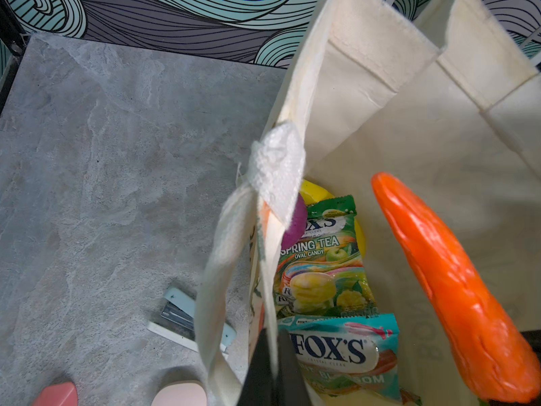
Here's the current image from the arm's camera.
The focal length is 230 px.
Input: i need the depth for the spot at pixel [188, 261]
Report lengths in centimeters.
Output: 32.7 cm
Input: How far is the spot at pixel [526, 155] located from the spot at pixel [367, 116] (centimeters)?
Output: 11.4 cm
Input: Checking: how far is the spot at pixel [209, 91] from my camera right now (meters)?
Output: 0.455 m
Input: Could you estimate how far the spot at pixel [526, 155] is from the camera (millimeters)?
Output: 160 mm
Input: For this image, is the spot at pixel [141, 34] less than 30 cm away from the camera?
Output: No
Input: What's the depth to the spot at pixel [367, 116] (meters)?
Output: 0.162 m
